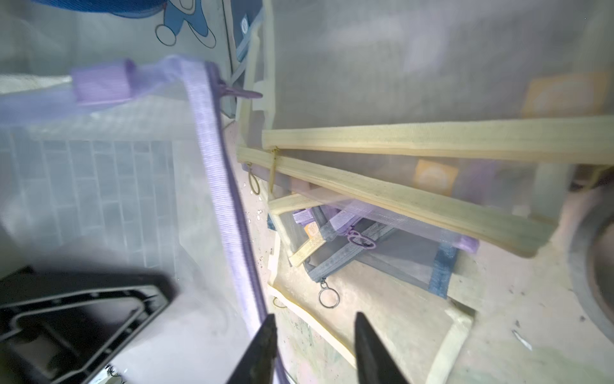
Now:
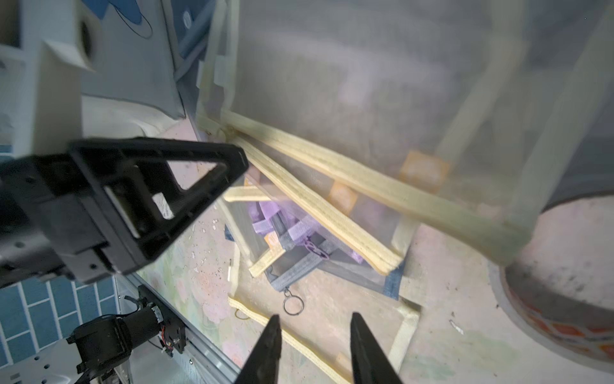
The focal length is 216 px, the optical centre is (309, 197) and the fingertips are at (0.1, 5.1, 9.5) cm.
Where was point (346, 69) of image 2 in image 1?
[406, 37]
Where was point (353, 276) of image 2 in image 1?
[395, 271]
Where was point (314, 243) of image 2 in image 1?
[358, 231]
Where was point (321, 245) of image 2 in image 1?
[365, 231]
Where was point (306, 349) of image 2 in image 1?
[341, 346]
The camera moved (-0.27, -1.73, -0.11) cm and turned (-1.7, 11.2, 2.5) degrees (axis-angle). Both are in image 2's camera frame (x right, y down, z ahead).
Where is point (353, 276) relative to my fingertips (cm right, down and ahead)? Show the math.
Same point in image 1: (395, 271)
Lens distortion: small
Without the rotation = (395, 271) rotated by (1.7, -11.2, -2.5) degrees = (351, 257)
Disparity in y = 257 - 276 = -19 px
Pixels from centre = 257 - 197 = 60 px
Depth = (focal length × move down - pixels from centre × move ahead) / disparity = (216 × (-1.73) - 60 × (-0.11)) / (-19) = (-373.68 - (-6.6)) / (-19) = -367.08 / (-19) = 19.3 cm
Right of the camera ≈ 3.9 cm
Down from the camera ≈ 6.5 cm
From the fingertips = (right, down, depth) - fingertips = (3.9, 6.5, 19.3) - (0.1, 5.1, 9.5) = (3.8, 1.4, 9.8) cm
Between the fingers? no
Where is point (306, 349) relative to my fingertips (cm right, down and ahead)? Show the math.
Same point in image 1: (341, 346)
Lens distortion: small
Without the rotation = (341, 346) rotated by (1.7, -11.2, -2.5) degrees = (304, 334)
Disparity in y = 334 - 349 = -15 px
Pixels from centre = 334 - 197 = 137 px
Depth = (focal length × move down - pixels from centre × move ahead) / disparity = (216 × (-1.73) - 137 × (-0.11)) / (-15) = (-373.68 - (-15.07)) / (-15) = -358.61 / (-15) = 23.9 cm
Right of the camera ≈ -0.3 cm
Down from the camera ≈ 15.7 cm
From the fingertips = (right, down, depth) - fingertips = (-0.3, 15.7, 23.9) - (0.1, 5.1, 9.5) = (-0.4, 10.6, 14.4) cm
Between the fingers? no
